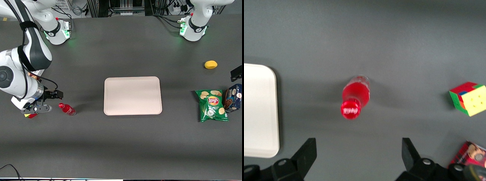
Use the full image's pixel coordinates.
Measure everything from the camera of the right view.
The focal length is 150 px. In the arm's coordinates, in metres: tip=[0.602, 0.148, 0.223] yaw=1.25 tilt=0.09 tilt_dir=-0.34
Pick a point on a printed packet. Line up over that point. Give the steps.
Printed packet: at (469, 153)
Going straight down, the gripper lands at: (363, 92)
Offset right in the image ≈ 0.285 m
Offset up in the image ≈ -0.171 m
Image right, in the arm's axes = (cos(yaw), sin(yaw)) = (cos(1.25), sin(1.25)) = (0.315, 0.949)
Image up, in the arm's axes = (-sin(yaw), cos(yaw)) = (-0.949, 0.315)
Move = offset right × image right + offset up × image up = 0.285 × (0.315, 0.949) + (-0.171) × (-0.949, 0.315) = (0.252, 0.217) m
Goal = tip + move = (0.602, 0.148) + (0.252, 0.217) = (0.854, 0.365) m
Length of the move = √(0.252² + 0.217²) = 0.333 m
Lined up to begin with (within 0.02 m)? 0.333 ≥ 0.02, so no
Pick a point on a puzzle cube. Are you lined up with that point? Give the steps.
Puzzle cube: at (468, 99)
Going straight down, the gripper lands at: (363, 92)
Offset right in the image ≈ 0.243 m
Offset up in the image ≈ -0.010 m
Image right, in the arm's axes = (cos(yaw), sin(yaw)) = (cos(1.25), sin(1.25)) = (0.315, 0.949)
Image up, in the arm's axes = (-sin(yaw), cos(yaw)) = (-0.949, 0.315)
Move = offset right × image right + offset up × image up = 0.243 × (0.315, 0.949) + (-0.010) × (-0.949, 0.315) = (0.086, 0.227) m
Goal = tip + move = (0.602, 0.148) + (0.086, 0.227) = (0.688, 0.375) m
Length of the move = √(0.086² + 0.227²) = 0.243 m
Lined up (within 0.02 m)? 0.243 ≥ 0.02, so no
